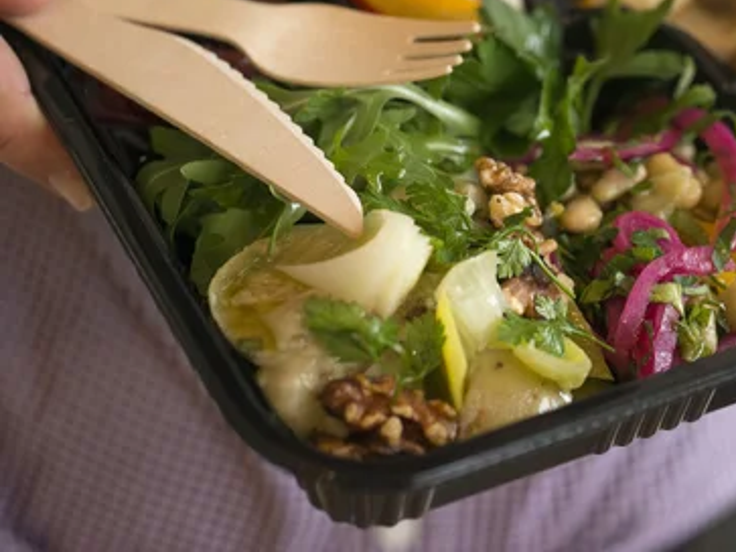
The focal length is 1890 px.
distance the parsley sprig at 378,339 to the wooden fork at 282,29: 11cm
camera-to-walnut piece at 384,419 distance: 44cm
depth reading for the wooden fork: 52cm
